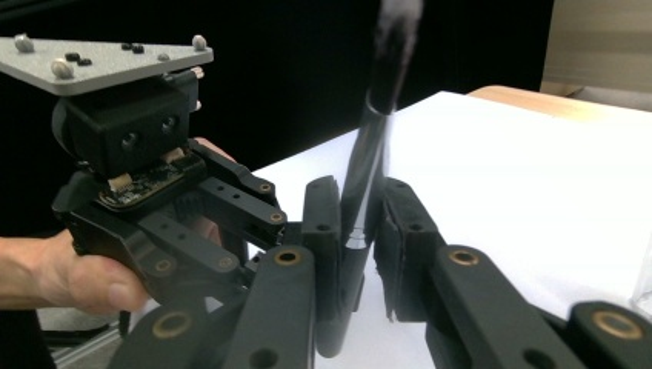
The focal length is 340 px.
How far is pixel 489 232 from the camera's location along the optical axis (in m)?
0.272

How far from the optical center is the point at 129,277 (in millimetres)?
128

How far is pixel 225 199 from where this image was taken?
0.501ft

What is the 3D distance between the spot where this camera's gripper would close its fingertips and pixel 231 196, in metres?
0.067

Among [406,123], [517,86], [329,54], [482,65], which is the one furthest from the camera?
[517,86]

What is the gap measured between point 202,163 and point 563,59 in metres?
1.625

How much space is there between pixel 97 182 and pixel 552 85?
194.1 centimetres

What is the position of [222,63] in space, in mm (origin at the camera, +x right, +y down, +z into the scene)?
(-222, -259, 718)

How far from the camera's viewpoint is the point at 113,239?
123mm

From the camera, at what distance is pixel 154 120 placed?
5.23 inches

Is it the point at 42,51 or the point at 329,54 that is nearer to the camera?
the point at 42,51

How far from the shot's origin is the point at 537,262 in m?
0.238

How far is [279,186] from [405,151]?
165 mm

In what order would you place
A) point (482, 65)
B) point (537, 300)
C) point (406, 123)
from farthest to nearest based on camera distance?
point (482, 65) > point (406, 123) > point (537, 300)

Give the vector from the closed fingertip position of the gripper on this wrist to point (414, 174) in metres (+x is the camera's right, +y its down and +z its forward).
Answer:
(0.090, -0.017, 0.257)

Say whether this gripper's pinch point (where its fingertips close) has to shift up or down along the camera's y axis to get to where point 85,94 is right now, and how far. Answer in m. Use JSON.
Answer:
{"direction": "up", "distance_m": 0.039}

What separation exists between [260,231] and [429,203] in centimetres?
21.4

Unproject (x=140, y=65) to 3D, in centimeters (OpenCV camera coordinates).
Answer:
(-6.6, -4.3, 11.9)

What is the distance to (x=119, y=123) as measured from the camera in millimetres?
120

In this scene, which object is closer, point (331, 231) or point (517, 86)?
point (331, 231)

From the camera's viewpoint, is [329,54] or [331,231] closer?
[331,231]

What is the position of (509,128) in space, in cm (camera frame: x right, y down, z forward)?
(22.1, -6.7, 39.9)

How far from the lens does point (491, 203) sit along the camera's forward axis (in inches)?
11.81

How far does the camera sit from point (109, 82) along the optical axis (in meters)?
0.111

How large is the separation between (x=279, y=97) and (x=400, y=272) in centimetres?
76.0

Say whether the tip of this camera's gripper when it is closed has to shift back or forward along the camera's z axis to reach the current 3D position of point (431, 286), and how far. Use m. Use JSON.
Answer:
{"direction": "back", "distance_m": 0.038}

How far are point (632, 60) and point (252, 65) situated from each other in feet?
4.271
